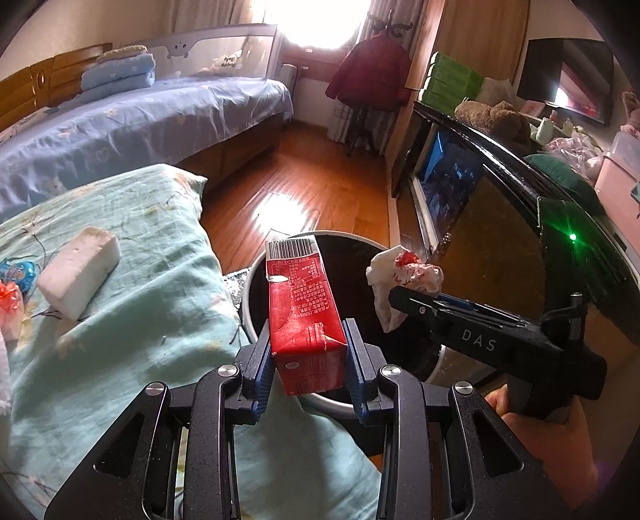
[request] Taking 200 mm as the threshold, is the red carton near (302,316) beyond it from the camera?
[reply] no
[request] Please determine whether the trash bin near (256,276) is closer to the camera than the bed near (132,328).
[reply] no
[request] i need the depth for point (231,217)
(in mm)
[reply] 1015
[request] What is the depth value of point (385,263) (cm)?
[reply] 19.1
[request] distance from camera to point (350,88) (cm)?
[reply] 162.5
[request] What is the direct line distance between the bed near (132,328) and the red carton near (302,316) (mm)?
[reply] 123
